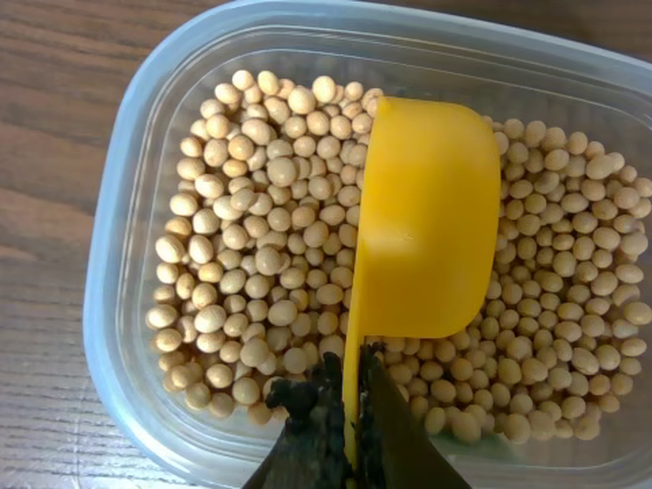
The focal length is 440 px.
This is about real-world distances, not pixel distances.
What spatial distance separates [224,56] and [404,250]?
0.06 m

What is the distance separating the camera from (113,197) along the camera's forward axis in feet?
0.32

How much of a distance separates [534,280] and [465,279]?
1.85 inches

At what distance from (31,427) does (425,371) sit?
14.6cm

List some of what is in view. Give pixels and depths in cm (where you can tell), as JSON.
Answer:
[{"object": "yellow scoop", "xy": [429, 219], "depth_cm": 9.5}, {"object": "clear tub", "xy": [125, 273]}]

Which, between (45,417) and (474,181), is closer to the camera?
(474,181)

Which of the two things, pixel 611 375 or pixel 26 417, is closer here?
pixel 611 375

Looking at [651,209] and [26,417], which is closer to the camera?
[651,209]

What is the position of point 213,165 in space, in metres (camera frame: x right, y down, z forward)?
(-0.029, -0.021, 0.117)

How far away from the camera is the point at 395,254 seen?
0.313ft

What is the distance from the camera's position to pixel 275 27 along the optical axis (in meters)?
0.10

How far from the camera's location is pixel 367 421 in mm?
68

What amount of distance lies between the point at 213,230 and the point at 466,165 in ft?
0.21

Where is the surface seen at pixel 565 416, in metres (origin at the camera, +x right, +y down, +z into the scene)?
(0.068, 0.049, 0.123)

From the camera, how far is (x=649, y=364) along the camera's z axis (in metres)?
0.12

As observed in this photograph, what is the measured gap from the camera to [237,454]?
0.10 meters

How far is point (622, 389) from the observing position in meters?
0.12

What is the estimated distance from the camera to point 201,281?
11.5 cm
